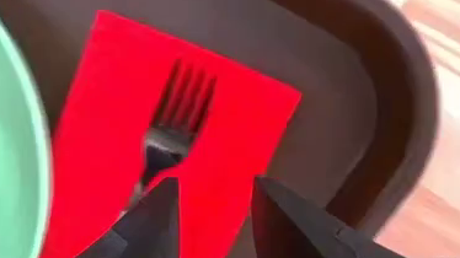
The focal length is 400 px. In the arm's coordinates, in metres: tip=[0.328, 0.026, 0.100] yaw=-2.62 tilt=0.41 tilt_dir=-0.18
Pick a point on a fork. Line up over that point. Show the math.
Fork: pixel (166, 135)
Spot straight below the gripper: (258, 142)
Gap right in the image ≈ -0.048 m
Gap up in the image ≈ 0.001 m
Image right, in the arm's axes = (cos(yaw), sin(yaw)) = (cos(-2.62), sin(-2.62)) = (-0.867, -0.498)
Image up, in the arm's axes = (-sin(yaw), cos(yaw)) = (0.498, -0.867)
Move = gap right * image right + gap up * image up = -0.048 * (-0.867, -0.498) + 0.001 * (0.498, -0.867) = (0.042, 0.023) m
Target = tip + move = (0.328, 0.026) + (0.042, 0.023) = (0.370, 0.049) m
Distance to move = sqrt(0.042^2 + 0.023^2) = 0.048 m
Lined up before moving (within 0.02 m)? 0.048 >= 0.02, so no
